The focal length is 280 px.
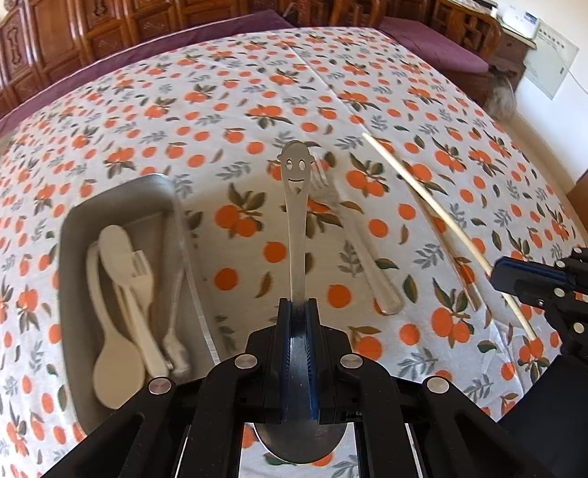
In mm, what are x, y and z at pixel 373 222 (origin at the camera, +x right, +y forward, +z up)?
(78, 264, 16)

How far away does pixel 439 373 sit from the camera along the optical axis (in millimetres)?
192

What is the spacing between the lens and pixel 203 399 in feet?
0.20

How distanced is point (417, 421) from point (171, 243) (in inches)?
9.46

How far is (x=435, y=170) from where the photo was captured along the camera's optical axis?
30.6 cm

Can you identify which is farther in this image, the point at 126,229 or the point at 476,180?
the point at 476,180

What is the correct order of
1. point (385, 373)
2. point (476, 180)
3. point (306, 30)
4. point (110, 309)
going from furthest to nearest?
1. point (306, 30)
2. point (476, 180)
3. point (110, 309)
4. point (385, 373)

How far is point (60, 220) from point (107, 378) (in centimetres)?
22.0

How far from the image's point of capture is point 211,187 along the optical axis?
0.918 feet

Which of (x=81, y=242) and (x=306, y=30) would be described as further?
(x=306, y=30)

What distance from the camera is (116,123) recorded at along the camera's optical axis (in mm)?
345

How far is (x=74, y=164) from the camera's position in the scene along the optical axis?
30.3 centimetres

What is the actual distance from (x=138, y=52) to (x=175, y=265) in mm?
1024

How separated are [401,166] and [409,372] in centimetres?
22.3

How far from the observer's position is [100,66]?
2.411 feet

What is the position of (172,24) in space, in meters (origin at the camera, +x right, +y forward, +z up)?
(-0.520, 0.836, 0.909)

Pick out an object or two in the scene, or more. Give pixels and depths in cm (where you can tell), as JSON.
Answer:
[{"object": "smiley spoon", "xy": [295, 201]}, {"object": "metal tray", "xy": [72, 229], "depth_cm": 20.0}]

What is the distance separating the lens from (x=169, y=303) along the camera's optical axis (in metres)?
0.22
